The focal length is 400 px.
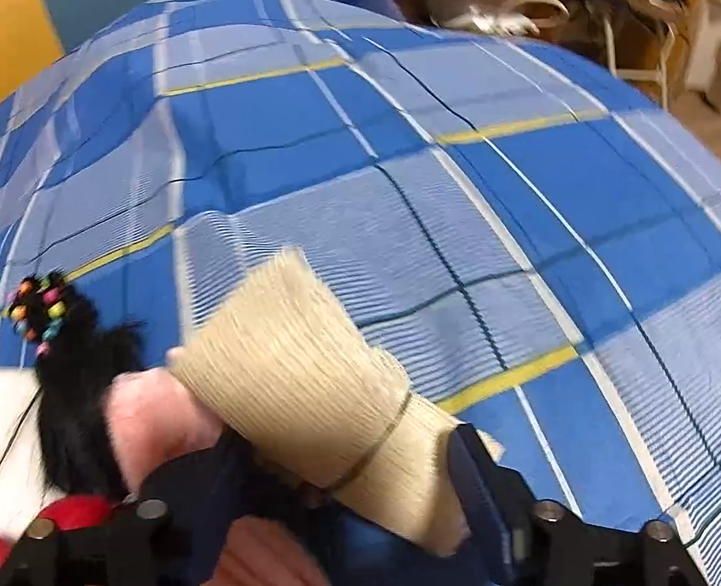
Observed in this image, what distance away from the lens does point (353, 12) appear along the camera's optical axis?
0.47 metres

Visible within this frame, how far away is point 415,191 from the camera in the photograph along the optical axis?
0.22 meters

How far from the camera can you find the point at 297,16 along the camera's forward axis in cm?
44.8

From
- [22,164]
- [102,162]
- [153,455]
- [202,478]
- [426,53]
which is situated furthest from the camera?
[22,164]

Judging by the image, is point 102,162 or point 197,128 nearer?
point 197,128

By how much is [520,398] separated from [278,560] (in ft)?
0.36

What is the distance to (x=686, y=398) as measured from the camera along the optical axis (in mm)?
138

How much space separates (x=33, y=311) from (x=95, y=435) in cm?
10.8

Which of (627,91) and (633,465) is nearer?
(633,465)

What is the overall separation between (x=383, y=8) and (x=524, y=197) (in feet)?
1.77

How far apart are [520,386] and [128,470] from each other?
154 millimetres

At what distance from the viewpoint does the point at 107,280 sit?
0.22 meters

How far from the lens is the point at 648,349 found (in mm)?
155

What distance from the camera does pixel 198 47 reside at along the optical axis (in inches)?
13.10

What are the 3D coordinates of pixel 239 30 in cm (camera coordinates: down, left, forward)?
(-29.7, 13.1, 36.5)

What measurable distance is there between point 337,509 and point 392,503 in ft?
0.10

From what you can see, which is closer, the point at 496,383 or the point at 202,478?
the point at 202,478

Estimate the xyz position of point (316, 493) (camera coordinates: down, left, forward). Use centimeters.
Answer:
(7.1, 1.5, 12.9)

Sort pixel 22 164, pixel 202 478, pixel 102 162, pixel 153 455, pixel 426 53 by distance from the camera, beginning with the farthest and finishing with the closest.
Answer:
1. pixel 22 164
2. pixel 426 53
3. pixel 102 162
4. pixel 153 455
5. pixel 202 478

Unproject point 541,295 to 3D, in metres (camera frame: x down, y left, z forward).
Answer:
(0.000, -0.086, 0.178)

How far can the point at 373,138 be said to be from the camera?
0.845ft

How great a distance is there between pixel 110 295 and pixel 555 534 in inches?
9.69

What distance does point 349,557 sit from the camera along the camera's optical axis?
0.12 m
